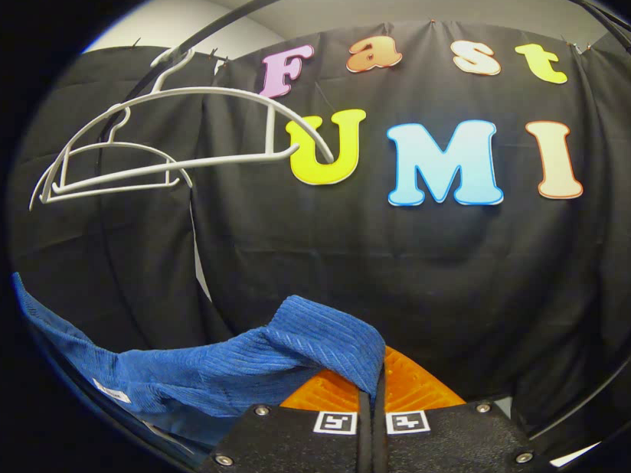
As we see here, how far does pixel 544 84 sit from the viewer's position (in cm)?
39.4

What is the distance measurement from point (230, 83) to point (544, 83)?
143.4 centimetres

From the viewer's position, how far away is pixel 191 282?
1.13 metres

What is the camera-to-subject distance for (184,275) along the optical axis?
110.6 cm

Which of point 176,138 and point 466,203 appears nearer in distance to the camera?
point 466,203

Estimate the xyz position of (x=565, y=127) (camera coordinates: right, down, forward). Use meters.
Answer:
(0.753, -0.411, 0.381)

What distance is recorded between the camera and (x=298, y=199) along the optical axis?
2.807 feet

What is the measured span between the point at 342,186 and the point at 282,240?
313 millimetres

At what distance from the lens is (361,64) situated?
73.4cm

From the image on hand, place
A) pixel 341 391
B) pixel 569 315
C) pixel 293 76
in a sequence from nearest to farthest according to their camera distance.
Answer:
pixel 341 391
pixel 569 315
pixel 293 76

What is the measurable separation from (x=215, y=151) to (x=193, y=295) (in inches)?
31.58

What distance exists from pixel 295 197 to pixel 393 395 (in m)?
0.82

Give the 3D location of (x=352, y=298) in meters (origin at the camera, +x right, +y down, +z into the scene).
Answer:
(0.110, 0.222, 0.739)

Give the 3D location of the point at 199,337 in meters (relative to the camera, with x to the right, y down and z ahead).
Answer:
(-0.659, 0.594, 1.112)

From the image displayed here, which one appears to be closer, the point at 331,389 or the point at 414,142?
the point at 331,389

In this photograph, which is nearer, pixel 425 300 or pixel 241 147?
pixel 425 300

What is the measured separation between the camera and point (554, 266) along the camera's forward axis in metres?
0.46

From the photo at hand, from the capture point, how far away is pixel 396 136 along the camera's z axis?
0.67m

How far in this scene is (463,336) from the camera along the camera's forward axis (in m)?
0.57

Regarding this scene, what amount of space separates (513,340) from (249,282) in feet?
3.35

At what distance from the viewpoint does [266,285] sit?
944 millimetres

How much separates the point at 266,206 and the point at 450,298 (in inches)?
29.07

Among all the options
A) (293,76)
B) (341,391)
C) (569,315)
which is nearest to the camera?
(341,391)
